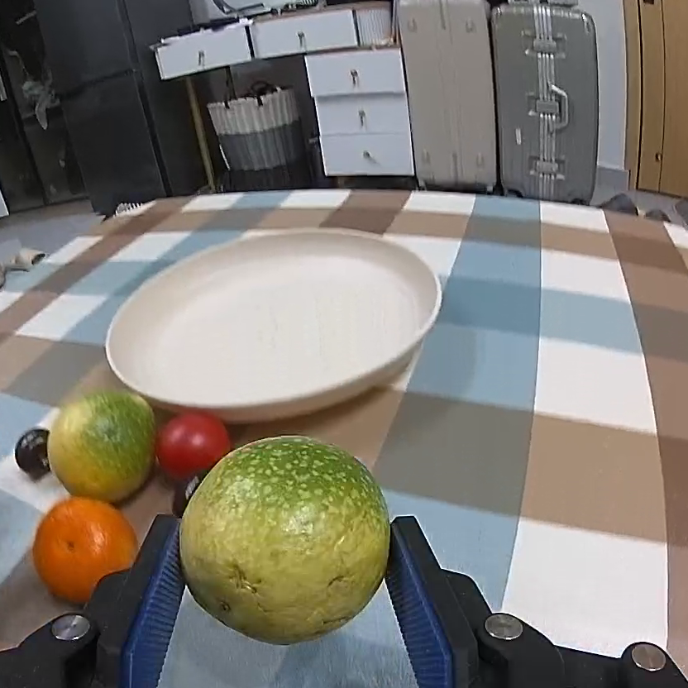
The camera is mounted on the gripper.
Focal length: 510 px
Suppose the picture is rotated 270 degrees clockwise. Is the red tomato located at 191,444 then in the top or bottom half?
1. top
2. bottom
2. bottom
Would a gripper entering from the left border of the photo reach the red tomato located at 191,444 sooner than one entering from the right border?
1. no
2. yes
2. yes
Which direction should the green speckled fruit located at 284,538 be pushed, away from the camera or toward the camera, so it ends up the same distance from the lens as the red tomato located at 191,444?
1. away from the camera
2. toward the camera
1. away from the camera
